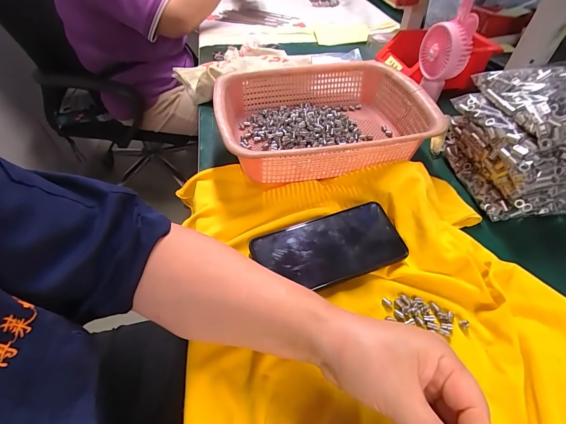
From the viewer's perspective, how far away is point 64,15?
30.80 inches

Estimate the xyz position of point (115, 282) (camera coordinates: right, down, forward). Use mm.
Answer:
(-135, 57, 240)

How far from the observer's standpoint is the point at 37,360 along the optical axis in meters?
0.177

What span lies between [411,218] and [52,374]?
343mm

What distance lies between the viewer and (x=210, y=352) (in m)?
0.266

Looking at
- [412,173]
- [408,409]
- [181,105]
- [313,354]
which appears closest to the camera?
[408,409]

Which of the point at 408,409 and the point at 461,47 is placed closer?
the point at 408,409

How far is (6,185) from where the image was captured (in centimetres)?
18.0

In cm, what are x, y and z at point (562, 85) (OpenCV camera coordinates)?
(30.5, -13.9, 32.5)

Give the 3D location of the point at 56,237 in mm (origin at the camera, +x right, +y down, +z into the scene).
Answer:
(-149, 17, 195)

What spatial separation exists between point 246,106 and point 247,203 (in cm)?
20.5

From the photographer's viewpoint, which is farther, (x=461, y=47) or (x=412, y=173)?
(x=461, y=47)

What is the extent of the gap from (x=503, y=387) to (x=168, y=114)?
106.3 cm

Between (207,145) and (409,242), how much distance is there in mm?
325

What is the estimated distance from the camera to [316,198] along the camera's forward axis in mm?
380

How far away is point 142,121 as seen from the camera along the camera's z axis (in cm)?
100.4

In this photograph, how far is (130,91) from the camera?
90.7 cm

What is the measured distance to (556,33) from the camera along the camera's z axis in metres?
0.349

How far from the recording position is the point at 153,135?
104.5 cm

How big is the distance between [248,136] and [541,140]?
0.354 m

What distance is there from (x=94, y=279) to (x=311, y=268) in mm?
193

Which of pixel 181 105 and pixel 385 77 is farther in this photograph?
pixel 181 105

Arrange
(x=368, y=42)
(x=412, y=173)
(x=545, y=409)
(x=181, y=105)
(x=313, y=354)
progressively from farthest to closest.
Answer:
(x=181, y=105) → (x=368, y=42) → (x=412, y=173) → (x=545, y=409) → (x=313, y=354)
